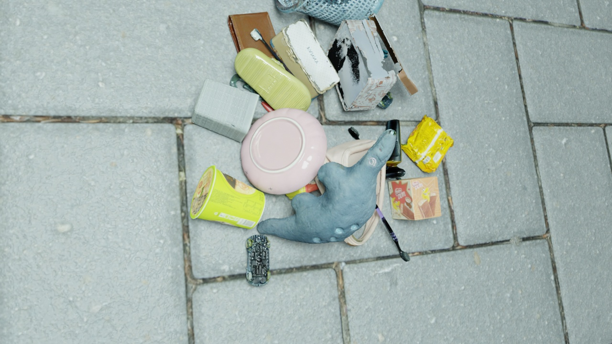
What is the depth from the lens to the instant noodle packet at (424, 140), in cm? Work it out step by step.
Opposite edges: (441, 127), (414, 162)
Real span parallel to the image plane: about 11.3 cm
Span in pixels = sqrt((441 - 414)^2 + (162 - 127)^2) = 44 px
Focal length: about 440 px
Depth = focal length * real span / span in pixels = 440 * 11.3 / 44 = 113.0 cm
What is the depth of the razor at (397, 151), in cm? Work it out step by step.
Opposite edges: (395, 119), (395, 179)
Real span parallel to the image plane: about 14.5 cm
Span in pixels = 179 - 119 = 60 px
Depth = focal length * real span / span in pixels = 440 * 14.5 / 60 = 106.3 cm
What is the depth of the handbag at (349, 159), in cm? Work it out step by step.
Opposite edges: (351, 140), (351, 245)
Real span parallel to the image plane: about 23.3 cm
Span in pixels = 245 - 140 = 105 px
Depth = focal length * real span / span in pixels = 440 * 23.3 / 105 = 97.6 cm
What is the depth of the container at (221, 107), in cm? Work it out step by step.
Opposite edges: (197, 99), (252, 120)
Real span parallel to the image plane: about 12.2 cm
Span in pixels = sqrt((252 - 197)^2 + (120 - 99)^2) = 59 px
Depth = focal length * real span / span in pixels = 440 * 12.2 / 59 = 91.0 cm
